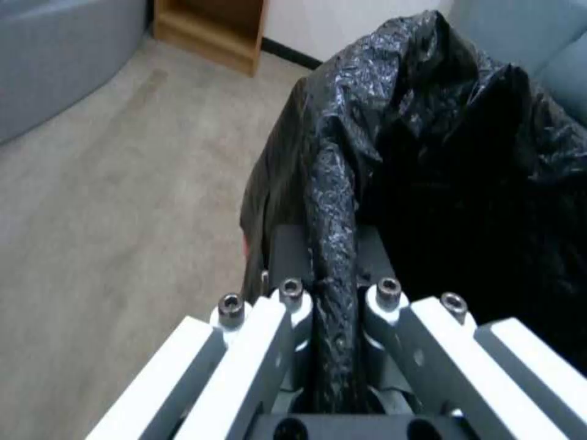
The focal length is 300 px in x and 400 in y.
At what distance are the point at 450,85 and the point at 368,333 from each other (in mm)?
122

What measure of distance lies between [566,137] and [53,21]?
0.856m

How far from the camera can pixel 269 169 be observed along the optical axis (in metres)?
0.166

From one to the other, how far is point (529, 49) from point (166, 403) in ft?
5.626

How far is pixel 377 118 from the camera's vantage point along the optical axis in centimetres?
12.8

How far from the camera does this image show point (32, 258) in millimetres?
473

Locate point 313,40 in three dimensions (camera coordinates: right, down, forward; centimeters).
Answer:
(9.6, -64.8, 144.6)

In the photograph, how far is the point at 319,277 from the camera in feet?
0.338

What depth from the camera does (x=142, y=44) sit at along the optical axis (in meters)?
1.070

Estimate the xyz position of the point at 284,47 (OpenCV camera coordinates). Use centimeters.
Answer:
(-4.6, -62.6, 146.4)

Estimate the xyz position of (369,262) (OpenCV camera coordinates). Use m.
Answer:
(0.028, 0.012, 0.111)

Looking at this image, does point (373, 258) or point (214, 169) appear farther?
point (214, 169)

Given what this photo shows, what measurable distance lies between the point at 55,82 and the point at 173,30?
1.835ft

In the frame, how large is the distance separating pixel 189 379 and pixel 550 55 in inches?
69.21

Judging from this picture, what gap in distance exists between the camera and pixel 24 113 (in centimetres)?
61.5

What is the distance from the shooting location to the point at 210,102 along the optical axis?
0.975m

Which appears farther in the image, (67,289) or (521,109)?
(67,289)

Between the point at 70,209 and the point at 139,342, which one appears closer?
the point at 139,342

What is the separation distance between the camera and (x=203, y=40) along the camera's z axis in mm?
1147

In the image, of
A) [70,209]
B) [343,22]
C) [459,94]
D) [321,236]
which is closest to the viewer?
[321,236]

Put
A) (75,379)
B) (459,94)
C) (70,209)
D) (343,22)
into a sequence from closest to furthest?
(459,94), (75,379), (70,209), (343,22)

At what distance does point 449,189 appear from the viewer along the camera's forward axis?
7.40 inches

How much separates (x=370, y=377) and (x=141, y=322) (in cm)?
46.3
